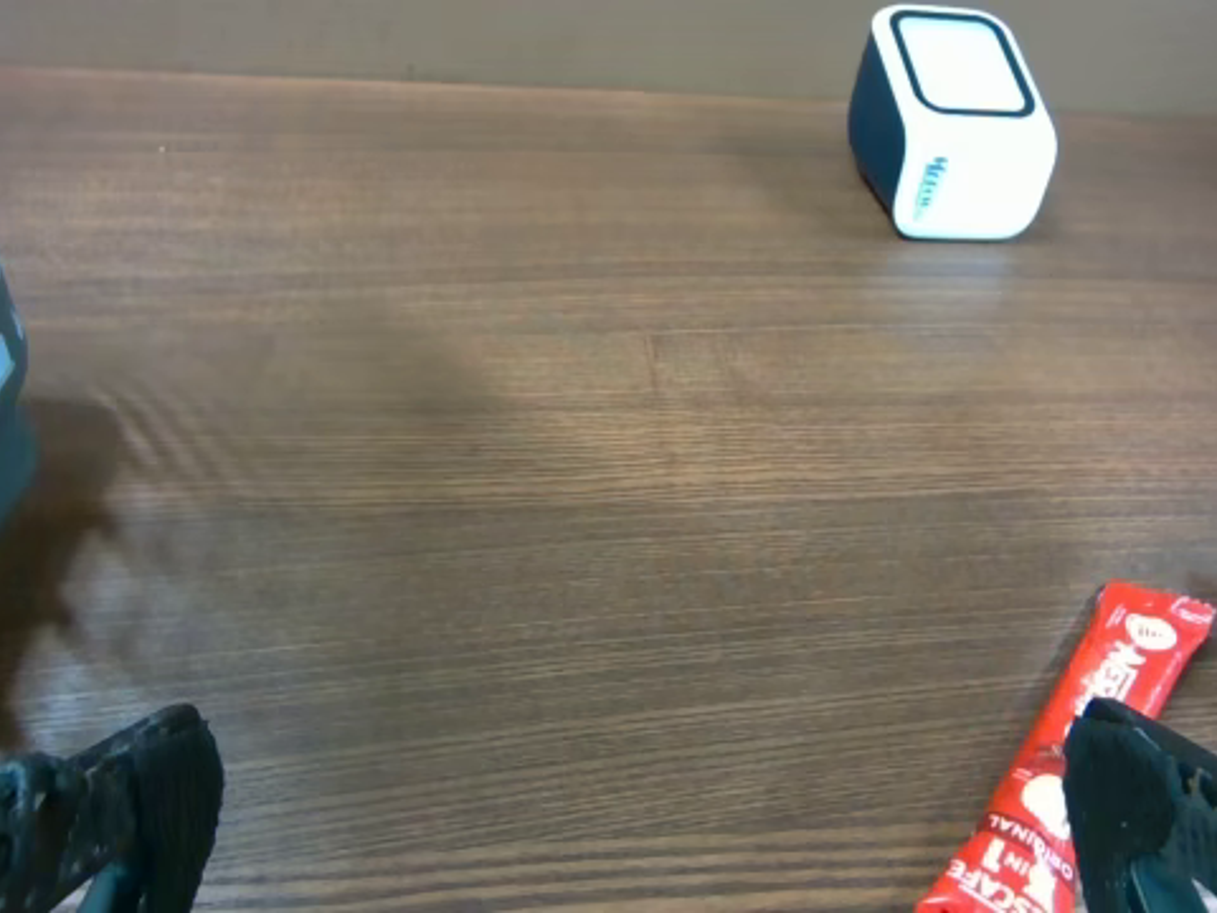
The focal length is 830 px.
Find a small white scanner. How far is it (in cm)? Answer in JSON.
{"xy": [952, 130], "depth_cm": 43.1}
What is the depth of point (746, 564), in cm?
28.9
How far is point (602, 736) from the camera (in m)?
0.24
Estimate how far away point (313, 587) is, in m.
0.26
